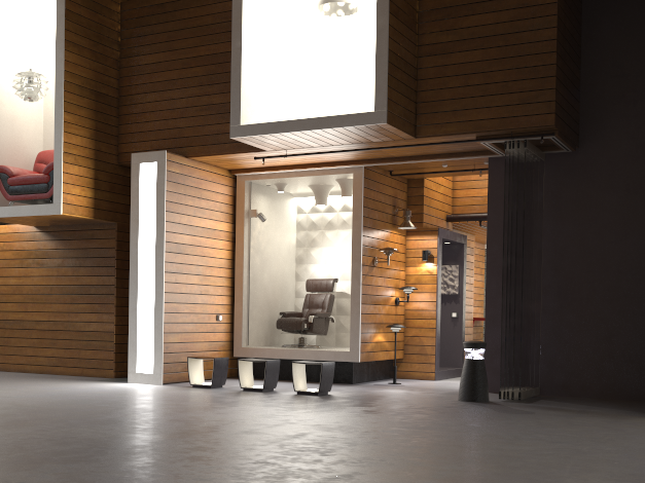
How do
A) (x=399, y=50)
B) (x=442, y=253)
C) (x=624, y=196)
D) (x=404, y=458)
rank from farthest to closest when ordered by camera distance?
(x=442, y=253) → (x=624, y=196) → (x=399, y=50) → (x=404, y=458)

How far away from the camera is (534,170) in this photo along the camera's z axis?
36.3 feet

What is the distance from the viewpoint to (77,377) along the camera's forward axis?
1273 cm

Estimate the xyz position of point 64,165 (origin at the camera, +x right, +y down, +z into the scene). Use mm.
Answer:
(-3396, -999, 11924)

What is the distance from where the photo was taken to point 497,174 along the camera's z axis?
12.0 meters

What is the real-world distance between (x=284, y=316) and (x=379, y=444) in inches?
291

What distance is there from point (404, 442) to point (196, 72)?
23.6 feet

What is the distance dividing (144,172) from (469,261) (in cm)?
726

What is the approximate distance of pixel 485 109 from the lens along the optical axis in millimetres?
10697

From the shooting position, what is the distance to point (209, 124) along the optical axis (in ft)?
40.5

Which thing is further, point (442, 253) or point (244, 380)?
point (442, 253)

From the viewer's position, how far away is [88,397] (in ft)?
32.1

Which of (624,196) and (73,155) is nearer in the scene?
(624,196)

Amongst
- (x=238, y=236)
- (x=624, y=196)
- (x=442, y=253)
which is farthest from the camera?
(x=442, y=253)

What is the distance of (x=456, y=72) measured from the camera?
35.7ft

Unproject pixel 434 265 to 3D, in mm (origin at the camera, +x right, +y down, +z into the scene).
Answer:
(1683, 374, 13933)

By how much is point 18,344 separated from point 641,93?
9292 millimetres

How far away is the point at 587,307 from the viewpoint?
11.4m

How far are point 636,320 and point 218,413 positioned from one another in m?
5.46

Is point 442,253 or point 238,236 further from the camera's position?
point 442,253

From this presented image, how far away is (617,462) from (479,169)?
23.5ft

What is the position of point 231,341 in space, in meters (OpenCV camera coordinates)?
(-1.34, 1.48, 13.37)

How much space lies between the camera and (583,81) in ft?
38.3
